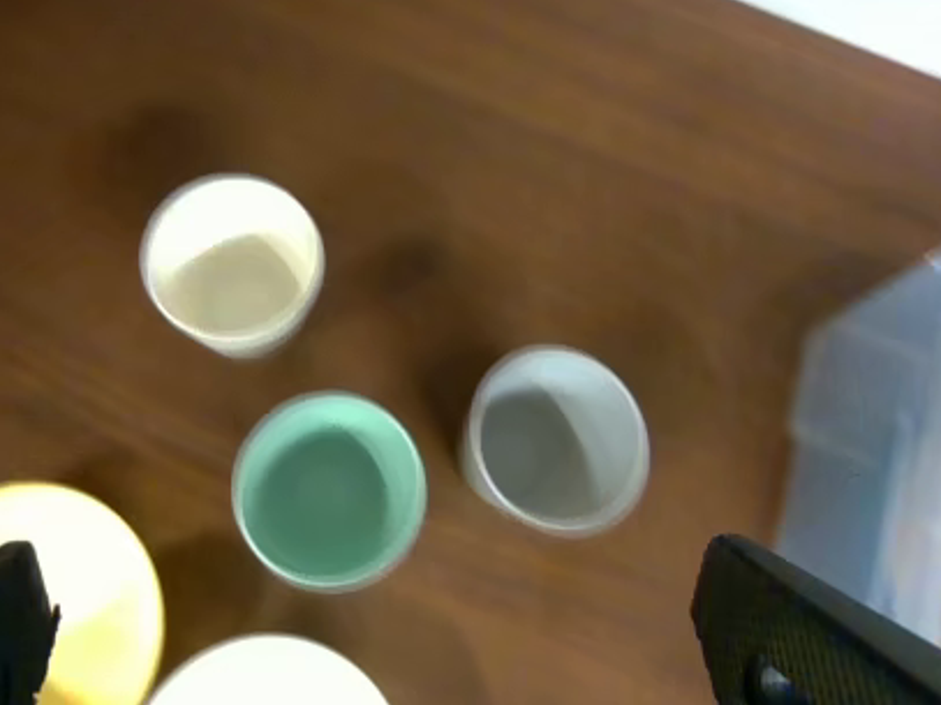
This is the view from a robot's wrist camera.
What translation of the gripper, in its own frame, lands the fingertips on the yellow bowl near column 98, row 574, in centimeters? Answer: left by 14, then down by 20, then forward by 20
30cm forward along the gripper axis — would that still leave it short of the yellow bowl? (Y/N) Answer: N.
